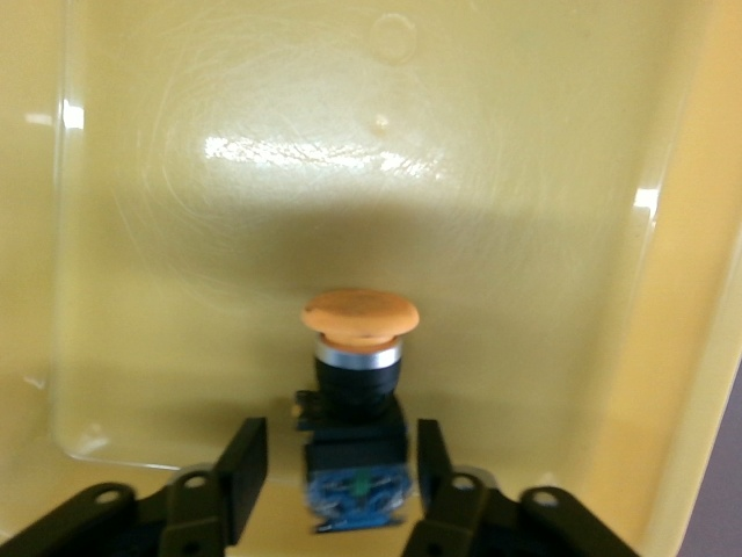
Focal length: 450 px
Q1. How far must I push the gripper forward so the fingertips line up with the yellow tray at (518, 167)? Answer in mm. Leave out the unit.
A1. 11

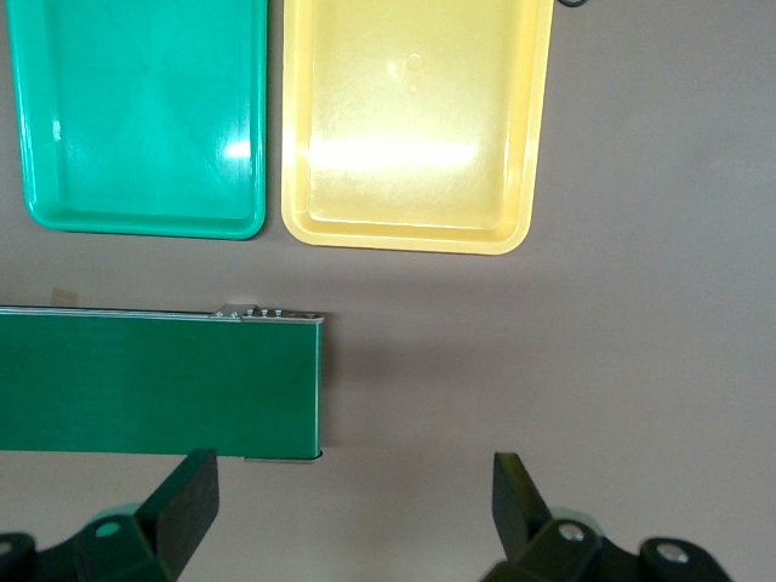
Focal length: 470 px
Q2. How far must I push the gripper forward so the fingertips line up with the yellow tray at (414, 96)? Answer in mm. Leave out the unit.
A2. 365

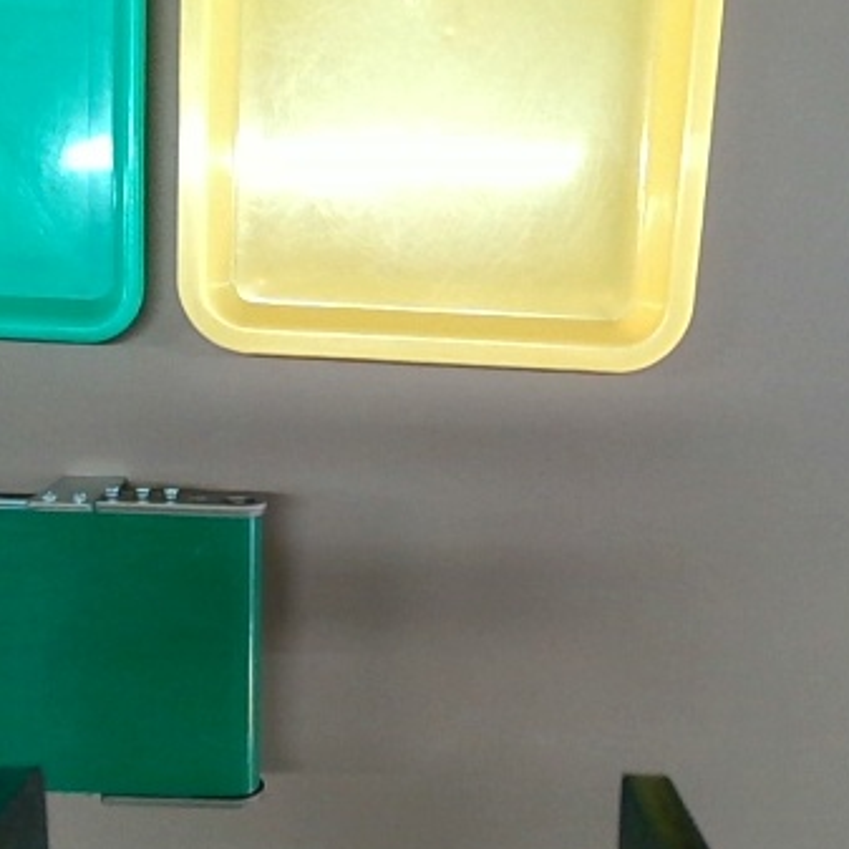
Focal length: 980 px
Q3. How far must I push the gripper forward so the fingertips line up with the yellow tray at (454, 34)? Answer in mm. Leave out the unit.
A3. 366

